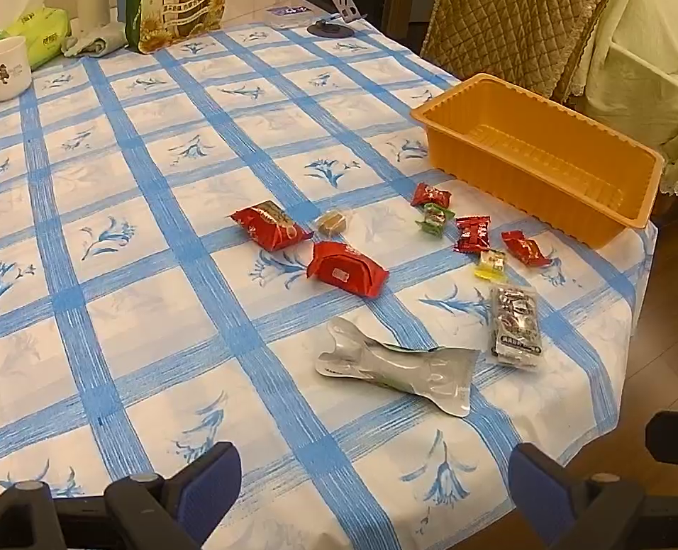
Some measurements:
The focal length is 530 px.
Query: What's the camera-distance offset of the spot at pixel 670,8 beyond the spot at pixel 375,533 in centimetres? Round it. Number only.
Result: 170
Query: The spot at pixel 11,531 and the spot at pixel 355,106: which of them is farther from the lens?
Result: spot at pixel 355,106
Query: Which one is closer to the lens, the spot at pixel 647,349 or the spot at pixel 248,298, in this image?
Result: spot at pixel 248,298
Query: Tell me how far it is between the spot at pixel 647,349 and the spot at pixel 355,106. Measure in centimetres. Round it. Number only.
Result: 127
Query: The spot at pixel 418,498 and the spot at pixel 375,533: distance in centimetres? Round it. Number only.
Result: 4
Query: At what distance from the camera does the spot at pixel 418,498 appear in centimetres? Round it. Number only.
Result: 31
